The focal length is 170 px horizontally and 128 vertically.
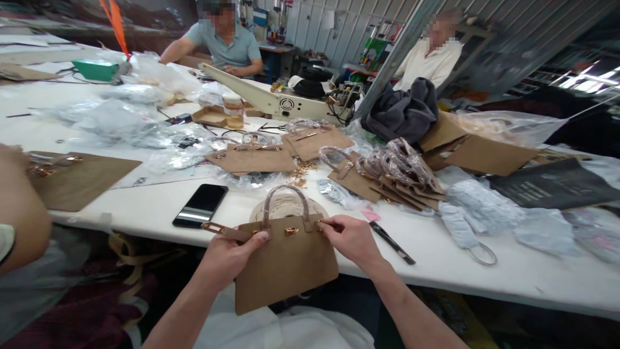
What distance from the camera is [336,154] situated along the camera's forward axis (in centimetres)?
71.9

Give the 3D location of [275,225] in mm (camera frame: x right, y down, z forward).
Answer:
(-73, 145, 351)

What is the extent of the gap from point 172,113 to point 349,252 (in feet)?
3.527

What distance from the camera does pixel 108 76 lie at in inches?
34.43

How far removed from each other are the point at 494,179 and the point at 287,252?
42.81 inches

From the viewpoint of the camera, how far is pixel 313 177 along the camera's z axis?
2.029 feet

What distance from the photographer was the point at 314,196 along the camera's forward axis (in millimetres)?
552

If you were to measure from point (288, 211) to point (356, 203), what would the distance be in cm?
22.6

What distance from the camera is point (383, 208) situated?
581 millimetres

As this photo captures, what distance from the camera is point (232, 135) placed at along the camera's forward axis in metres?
0.747

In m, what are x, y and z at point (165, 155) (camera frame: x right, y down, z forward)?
(-0.489, -0.087, 0.545)

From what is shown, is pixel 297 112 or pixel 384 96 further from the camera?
pixel 297 112

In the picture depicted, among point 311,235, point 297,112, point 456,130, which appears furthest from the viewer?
point 297,112

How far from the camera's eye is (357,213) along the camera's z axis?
540mm

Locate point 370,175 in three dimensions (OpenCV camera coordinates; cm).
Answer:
(21.6, 0.7, 61.8)

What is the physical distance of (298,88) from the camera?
0.851m

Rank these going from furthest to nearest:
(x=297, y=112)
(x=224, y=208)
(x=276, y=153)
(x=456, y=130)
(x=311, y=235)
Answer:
(x=297, y=112)
(x=456, y=130)
(x=276, y=153)
(x=224, y=208)
(x=311, y=235)

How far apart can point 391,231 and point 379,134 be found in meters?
0.518

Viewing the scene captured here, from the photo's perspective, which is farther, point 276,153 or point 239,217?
point 276,153

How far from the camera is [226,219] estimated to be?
416 mm

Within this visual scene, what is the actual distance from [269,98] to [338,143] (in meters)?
0.495

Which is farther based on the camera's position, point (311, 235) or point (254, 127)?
point (254, 127)

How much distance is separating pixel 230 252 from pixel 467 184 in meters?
0.855
